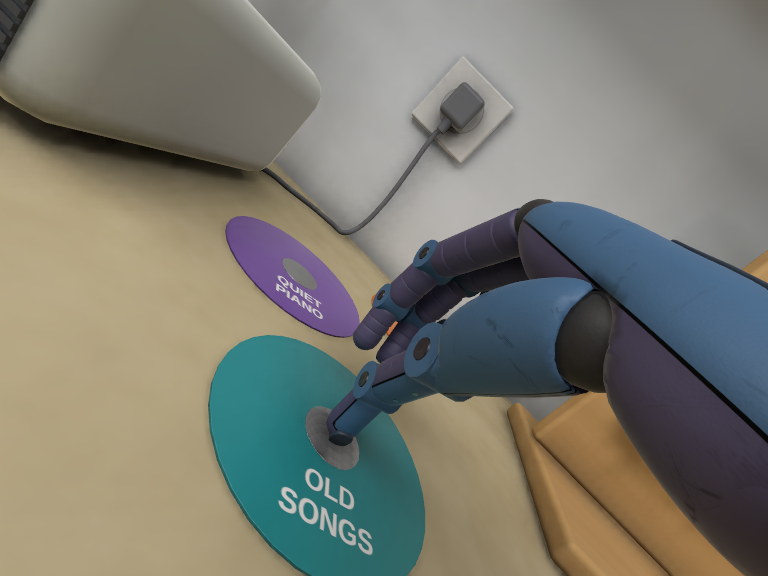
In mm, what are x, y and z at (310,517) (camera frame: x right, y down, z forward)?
(-25, 79, 132)

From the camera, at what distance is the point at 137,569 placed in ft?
0.289

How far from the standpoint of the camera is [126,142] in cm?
23.3

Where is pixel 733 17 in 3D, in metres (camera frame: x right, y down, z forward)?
(0.358, -0.277, 0.391)

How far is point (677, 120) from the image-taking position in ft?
1.361

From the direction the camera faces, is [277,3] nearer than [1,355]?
No

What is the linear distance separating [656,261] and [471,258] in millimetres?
78

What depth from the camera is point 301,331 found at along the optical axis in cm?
22.4

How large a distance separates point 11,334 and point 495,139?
45.5cm

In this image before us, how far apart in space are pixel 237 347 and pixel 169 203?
107 millimetres

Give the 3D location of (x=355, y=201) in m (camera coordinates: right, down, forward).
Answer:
(-0.036, -0.110, 0.487)

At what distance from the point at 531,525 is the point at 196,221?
0.299 m

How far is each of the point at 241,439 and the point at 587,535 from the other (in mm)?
270

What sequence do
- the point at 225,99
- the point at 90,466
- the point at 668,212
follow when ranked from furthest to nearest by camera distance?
the point at 668,212 → the point at 225,99 → the point at 90,466

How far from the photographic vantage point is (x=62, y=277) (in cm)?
13.0

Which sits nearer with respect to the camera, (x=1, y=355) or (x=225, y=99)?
(x=1, y=355)

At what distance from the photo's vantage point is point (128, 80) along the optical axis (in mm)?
174

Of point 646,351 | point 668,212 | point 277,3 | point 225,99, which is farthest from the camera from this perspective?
point 277,3

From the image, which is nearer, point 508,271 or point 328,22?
point 508,271

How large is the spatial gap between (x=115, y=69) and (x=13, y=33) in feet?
0.104

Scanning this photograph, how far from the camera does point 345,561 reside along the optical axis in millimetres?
130

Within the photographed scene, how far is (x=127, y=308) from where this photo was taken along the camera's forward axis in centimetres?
14.1

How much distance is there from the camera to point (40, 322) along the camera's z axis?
113mm
